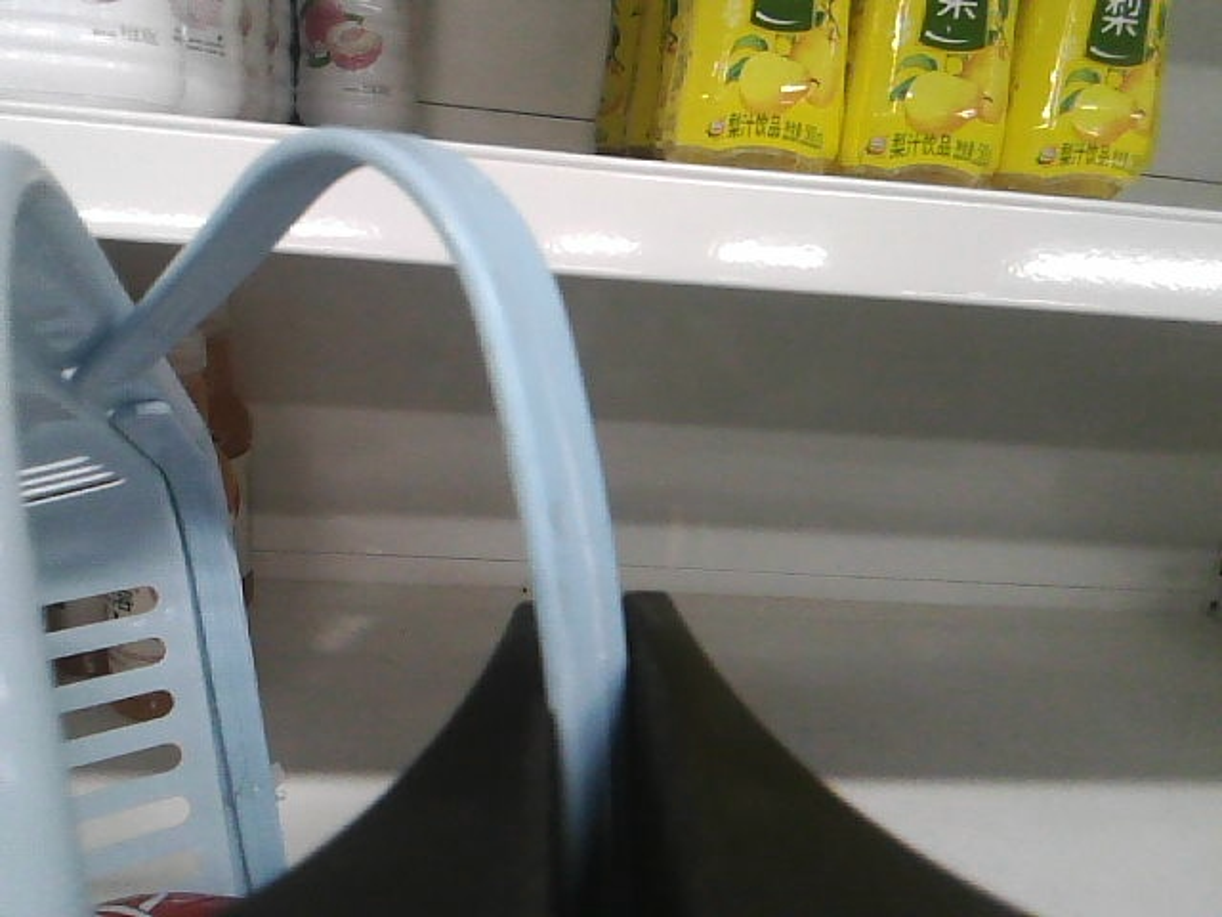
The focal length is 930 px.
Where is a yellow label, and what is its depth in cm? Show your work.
Pixel: (927, 58)
Endpoints: (850, 78), (1007, 93)
Span in the image = sqrt((1007 - 850)^2 + (93 - 78)^2) = 158 px
True span ≈ 5.7 cm
Depth = focal length * true span / span in the image = 930 * 5.7 / 158 = 33.6 cm
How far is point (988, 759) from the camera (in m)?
0.515
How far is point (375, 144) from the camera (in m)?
0.095
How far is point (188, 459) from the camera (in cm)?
21.7
